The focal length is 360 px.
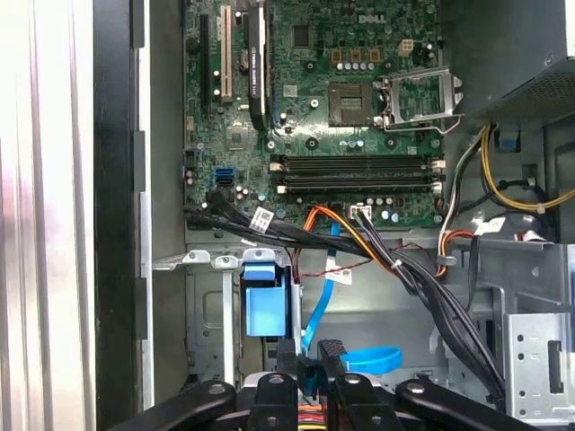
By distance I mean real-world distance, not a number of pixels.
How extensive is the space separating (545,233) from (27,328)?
0.51 meters

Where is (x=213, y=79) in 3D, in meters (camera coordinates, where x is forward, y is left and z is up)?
(0.332, 0.067, 0.131)

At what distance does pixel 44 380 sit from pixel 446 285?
15.34 inches

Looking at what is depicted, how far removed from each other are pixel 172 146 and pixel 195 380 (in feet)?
0.73

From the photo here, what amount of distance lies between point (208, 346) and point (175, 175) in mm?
166

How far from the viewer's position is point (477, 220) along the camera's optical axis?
34.5cm

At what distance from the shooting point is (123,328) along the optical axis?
176mm

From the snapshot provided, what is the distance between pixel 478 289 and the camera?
34.5 centimetres

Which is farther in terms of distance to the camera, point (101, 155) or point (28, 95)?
point (28, 95)

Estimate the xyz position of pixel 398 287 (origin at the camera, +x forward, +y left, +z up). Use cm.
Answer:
(35.4, -11.2, -6.8)

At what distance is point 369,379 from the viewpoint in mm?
117

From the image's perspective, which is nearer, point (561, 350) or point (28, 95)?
point (561, 350)

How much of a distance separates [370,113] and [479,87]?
3.62 inches

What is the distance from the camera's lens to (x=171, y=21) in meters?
0.29

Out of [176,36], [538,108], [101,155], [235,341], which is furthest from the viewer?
[176,36]

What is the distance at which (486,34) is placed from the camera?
0.905ft

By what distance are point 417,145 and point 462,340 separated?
18.5 cm

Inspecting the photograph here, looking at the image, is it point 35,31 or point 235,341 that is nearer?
point 235,341

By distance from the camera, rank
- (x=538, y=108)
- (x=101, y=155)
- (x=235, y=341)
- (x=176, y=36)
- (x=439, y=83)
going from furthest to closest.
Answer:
(x=439, y=83) → (x=176, y=36) → (x=538, y=108) → (x=235, y=341) → (x=101, y=155)

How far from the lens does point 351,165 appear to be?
32.9 centimetres

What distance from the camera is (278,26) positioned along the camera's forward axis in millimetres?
341

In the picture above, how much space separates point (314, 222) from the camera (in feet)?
1.00

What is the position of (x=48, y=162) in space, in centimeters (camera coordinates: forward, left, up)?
(35.2, 23.6, 5.6)
